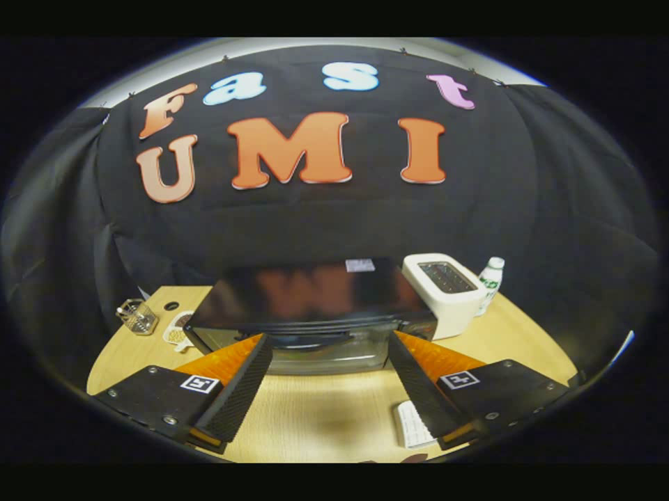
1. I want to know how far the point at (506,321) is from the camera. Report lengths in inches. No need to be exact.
19 in
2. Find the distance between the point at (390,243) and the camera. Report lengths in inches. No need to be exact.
33 in
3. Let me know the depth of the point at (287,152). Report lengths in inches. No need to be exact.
27 in
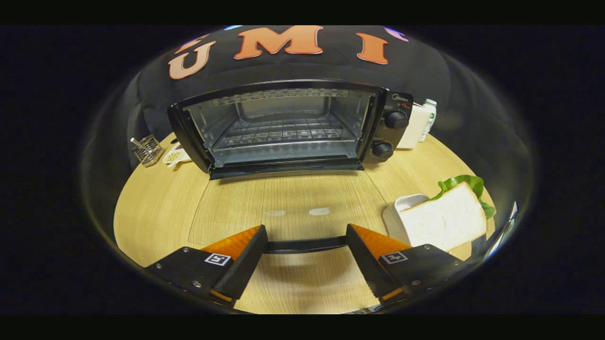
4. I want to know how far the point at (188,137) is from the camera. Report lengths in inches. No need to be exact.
7 in
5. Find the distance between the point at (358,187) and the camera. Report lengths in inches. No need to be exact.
10 in
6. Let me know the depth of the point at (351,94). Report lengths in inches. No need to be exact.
7 in
